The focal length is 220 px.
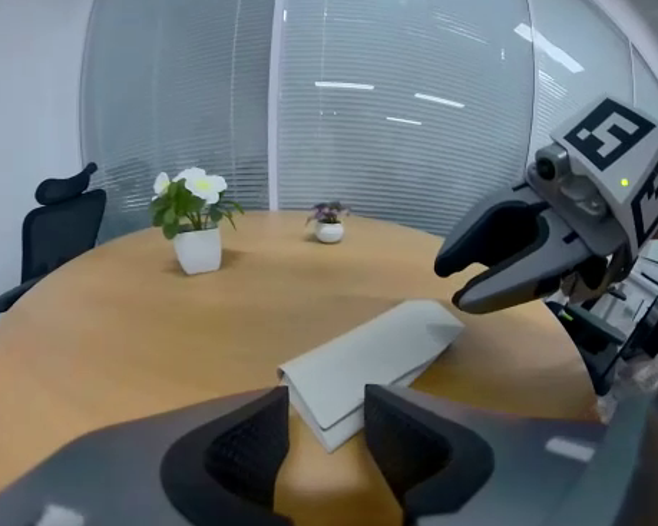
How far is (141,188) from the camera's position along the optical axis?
2.639ft

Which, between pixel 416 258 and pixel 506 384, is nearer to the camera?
pixel 506 384

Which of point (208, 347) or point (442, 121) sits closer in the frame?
point (208, 347)

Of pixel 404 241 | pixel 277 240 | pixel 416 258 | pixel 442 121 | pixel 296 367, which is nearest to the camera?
pixel 296 367

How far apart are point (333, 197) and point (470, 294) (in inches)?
30.51

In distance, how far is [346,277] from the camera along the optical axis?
1.045ft

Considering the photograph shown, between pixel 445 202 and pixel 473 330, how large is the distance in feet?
2.62

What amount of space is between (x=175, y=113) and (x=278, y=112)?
452mm

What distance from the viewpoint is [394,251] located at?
44.5 centimetres

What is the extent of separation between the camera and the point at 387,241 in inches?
20.30

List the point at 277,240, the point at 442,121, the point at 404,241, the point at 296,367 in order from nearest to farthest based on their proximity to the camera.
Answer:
the point at 296,367
the point at 277,240
the point at 404,241
the point at 442,121

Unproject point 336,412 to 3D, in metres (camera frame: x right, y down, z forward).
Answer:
(0.004, 0.085, 0.106)

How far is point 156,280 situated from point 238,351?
0.22 m

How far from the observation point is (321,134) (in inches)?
29.81

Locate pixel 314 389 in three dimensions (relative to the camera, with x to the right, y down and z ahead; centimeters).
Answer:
(-0.9, 7.7, 11.7)

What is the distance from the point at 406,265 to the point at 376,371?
27.4cm

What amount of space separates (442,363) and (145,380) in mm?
257

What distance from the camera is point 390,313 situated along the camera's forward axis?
0.19 meters

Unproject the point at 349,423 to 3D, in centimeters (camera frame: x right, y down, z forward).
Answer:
(1.2, 9.5, 10.7)

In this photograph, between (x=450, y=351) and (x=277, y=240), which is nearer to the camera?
(x=450, y=351)

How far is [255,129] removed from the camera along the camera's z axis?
74.2cm

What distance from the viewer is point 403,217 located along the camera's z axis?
883 millimetres

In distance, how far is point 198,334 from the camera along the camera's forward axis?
0.19m
